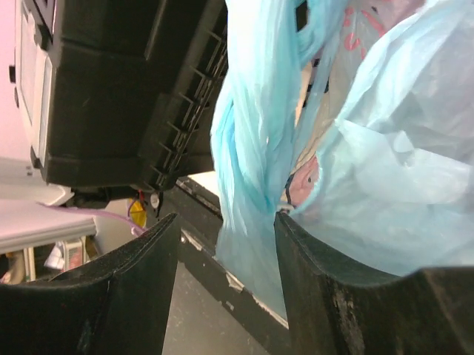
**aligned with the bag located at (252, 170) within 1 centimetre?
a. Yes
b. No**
b

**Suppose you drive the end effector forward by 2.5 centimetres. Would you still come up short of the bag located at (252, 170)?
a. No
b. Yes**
a

